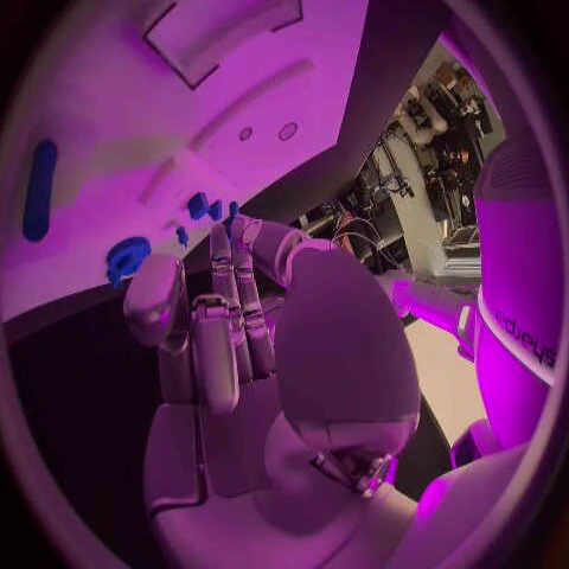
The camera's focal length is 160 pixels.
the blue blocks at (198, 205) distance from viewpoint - 153mm
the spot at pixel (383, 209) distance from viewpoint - 1187mm
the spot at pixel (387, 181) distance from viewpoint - 1066mm
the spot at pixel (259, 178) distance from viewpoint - 208mm
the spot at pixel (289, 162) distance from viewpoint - 211mm
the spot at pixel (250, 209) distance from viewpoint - 298mm
